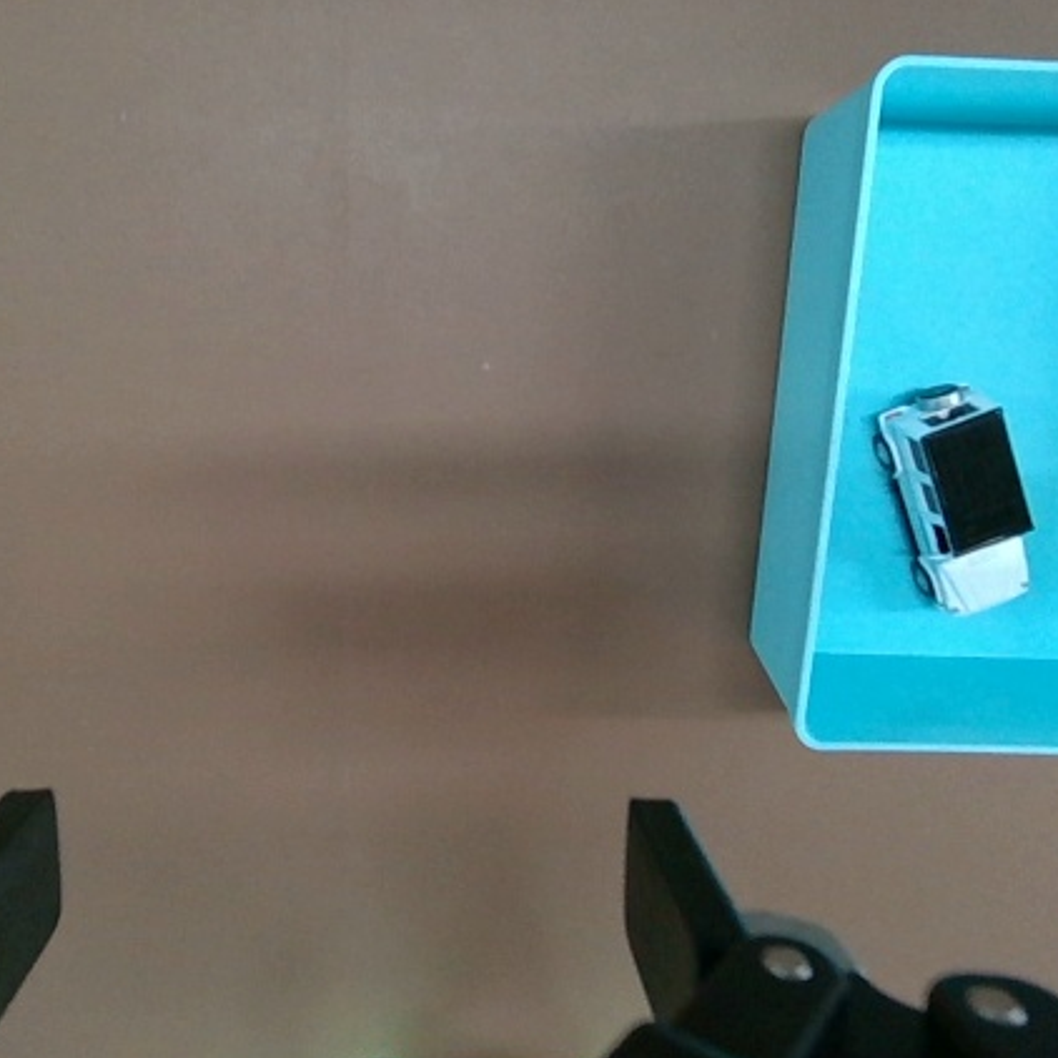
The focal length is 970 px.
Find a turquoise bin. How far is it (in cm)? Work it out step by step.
Position in the image: (806, 470)
Edge pixels: (978, 750), (997, 60)
Apparent size = √((997 − 978)² + (750 − 60)²) = 690 px
Actual size ≈ 32.2 cm
Distance from the camera = focal length × actual size ÷ apparent size = 970 × 32.2 ÷ 690 = 45.3 cm
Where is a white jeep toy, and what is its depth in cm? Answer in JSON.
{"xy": [956, 500], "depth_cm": 49.6}
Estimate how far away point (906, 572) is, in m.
0.556
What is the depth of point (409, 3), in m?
0.497
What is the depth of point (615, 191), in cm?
51.5
